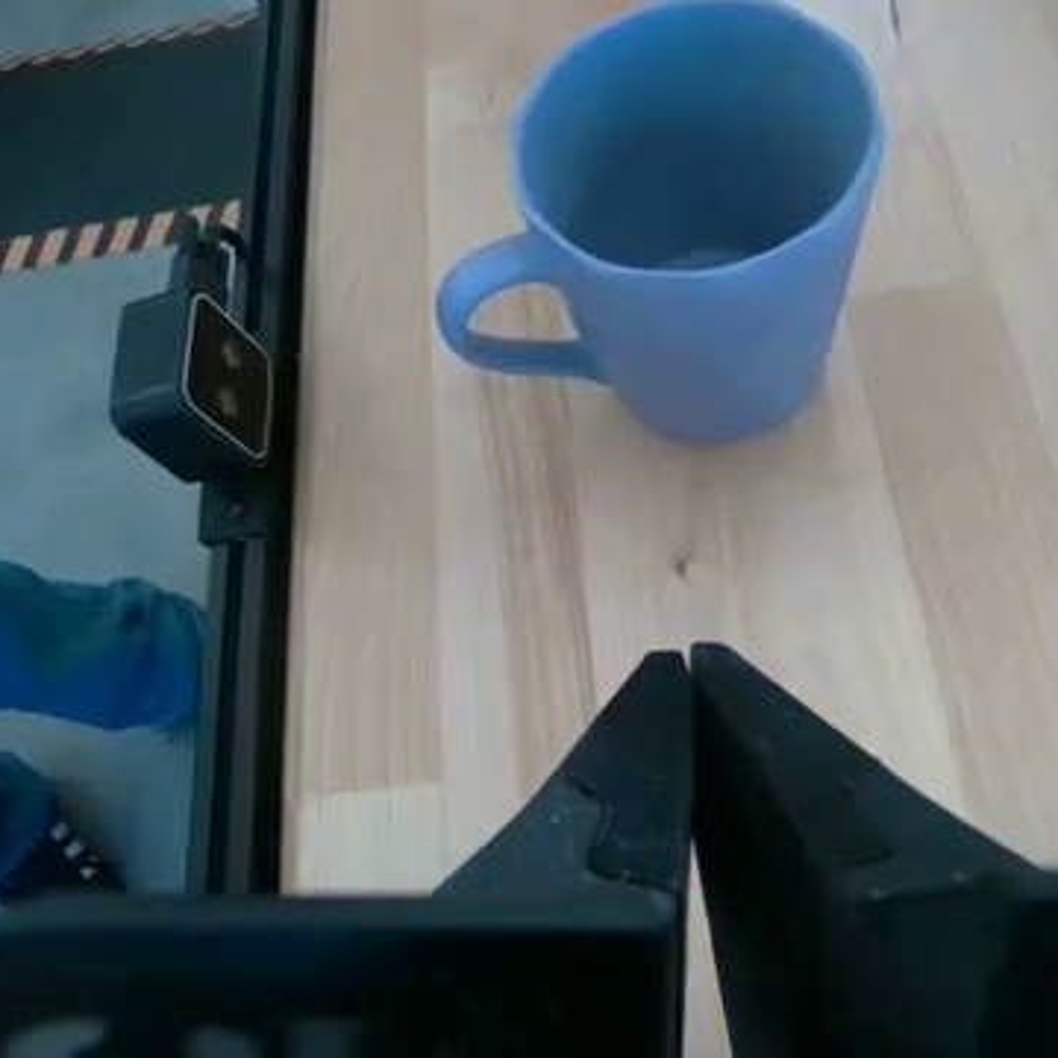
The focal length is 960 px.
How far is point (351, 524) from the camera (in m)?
0.314
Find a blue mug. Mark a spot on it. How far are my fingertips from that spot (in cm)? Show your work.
Where the fingertips would meet: at (684, 690), depth ≈ 10.9 cm
Blue mug: at (700, 218), depth ≈ 30.0 cm
Forward = object depth - fingertip depth = 30.0 - 10.9 = 19.1 cm
Right of the fingertips ≈ 2.4 cm
Down from the fingertips ≈ -11.6 cm
Distance = √(forward² + right² + down²) = √(19.1² + 2.4² + (-11.6)²) = 22.5 cm
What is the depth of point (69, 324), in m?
1.484
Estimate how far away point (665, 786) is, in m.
0.070
